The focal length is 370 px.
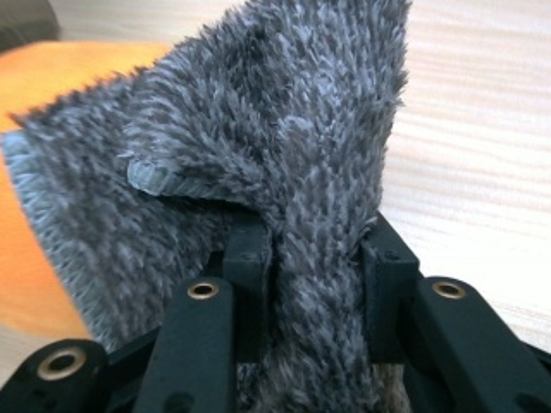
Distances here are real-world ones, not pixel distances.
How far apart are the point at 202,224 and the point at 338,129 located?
0.136 feet

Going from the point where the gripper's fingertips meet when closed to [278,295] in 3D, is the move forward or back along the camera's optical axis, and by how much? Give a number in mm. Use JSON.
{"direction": "back", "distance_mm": 29}

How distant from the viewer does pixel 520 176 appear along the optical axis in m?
0.201

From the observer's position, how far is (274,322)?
0.083 metres

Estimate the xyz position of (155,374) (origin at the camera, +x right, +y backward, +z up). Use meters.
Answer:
(-0.017, -0.051, -0.023)

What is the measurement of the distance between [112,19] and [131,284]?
12.81 inches

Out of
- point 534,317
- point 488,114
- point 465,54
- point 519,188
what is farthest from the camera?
point 465,54

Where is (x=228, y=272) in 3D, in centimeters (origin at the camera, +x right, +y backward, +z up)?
(-1.0, -7.5, -1.3)

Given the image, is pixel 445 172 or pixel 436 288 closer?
pixel 436 288

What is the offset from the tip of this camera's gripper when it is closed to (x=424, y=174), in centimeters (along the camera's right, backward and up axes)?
(7.5, -9.5, 2.6)

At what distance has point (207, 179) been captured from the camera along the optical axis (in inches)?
3.43

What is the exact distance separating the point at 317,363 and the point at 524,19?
314mm

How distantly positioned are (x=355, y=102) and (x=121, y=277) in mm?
69

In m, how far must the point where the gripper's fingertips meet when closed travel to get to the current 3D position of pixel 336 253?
0.033

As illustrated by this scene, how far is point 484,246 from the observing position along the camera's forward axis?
18.1 centimetres

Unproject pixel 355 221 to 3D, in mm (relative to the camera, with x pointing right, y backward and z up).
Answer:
(18, -83, -3)

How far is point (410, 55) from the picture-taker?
10.40 inches

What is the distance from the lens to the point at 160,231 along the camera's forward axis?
0.092 m

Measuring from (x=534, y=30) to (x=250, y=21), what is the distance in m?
0.270

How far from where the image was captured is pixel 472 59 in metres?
0.256

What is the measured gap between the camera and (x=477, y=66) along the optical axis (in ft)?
0.827

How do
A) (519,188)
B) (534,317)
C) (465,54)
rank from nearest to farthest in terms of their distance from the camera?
(534,317) < (519,188) < (465,54)

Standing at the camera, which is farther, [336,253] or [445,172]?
[445,172]

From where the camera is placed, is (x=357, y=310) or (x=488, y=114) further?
(x=488, y=114)

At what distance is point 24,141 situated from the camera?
8.5 cm

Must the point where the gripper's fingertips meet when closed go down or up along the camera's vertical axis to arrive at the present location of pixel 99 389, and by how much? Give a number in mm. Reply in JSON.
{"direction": "down", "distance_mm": 20}

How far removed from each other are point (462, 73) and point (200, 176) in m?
0.232
